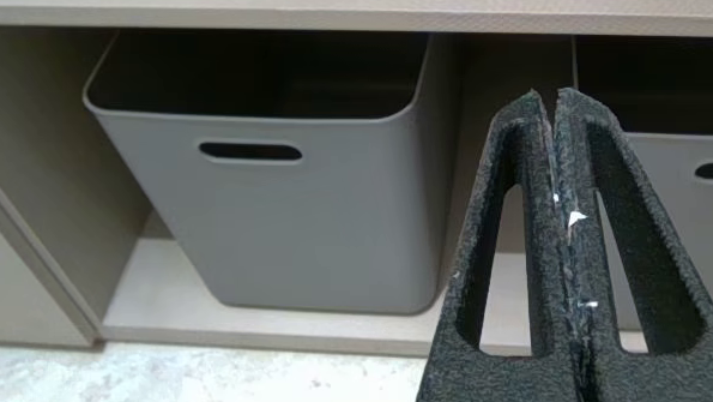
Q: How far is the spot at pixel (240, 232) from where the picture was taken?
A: approximately 72.3 cm
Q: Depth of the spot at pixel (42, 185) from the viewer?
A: approximately 74.3 cm
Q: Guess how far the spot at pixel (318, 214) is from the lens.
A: approximately 67.9 cm
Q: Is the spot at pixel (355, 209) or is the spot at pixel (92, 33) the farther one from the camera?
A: the spot at pixel (92, 33)
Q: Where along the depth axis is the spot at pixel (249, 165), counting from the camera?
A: approximately 63.4 cm
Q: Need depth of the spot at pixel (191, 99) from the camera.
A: approximately 75.4 cm
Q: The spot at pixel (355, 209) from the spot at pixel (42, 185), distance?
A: approximately 28.6 cm
